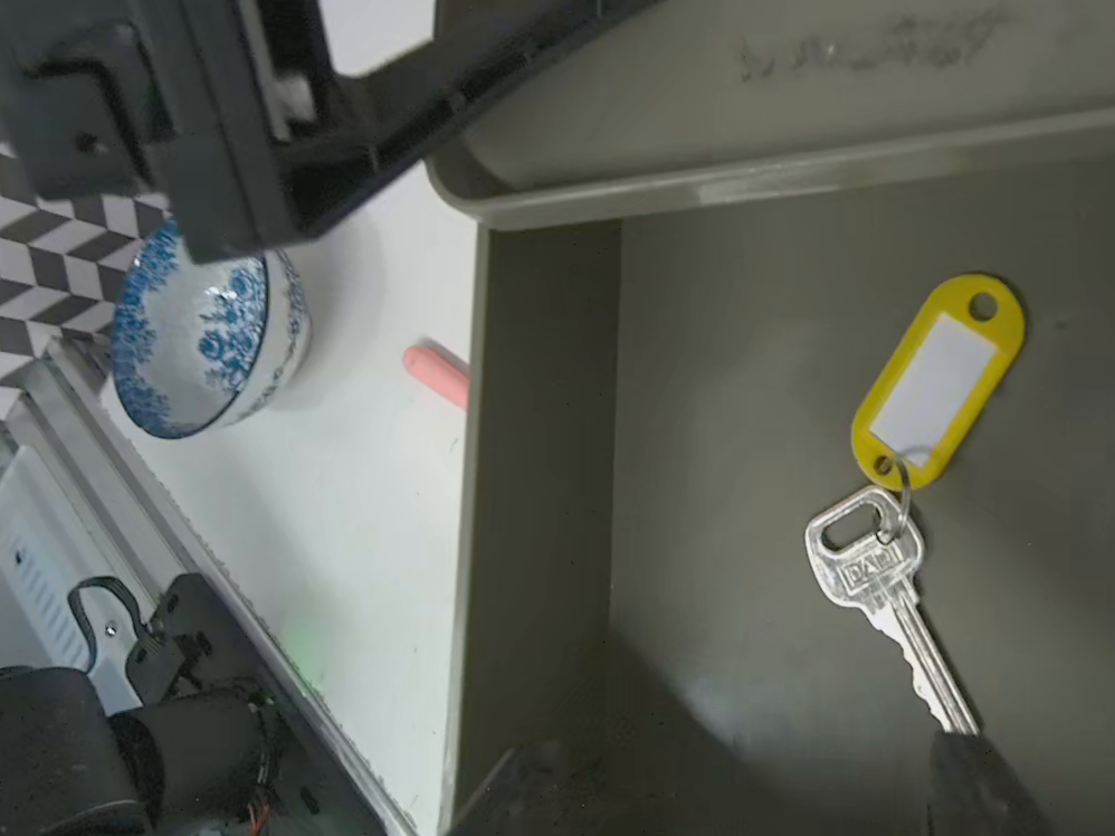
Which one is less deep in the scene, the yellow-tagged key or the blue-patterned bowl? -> The yellow-tagged key.
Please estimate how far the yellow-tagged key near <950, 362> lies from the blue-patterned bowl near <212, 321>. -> Around 43.0 cm.
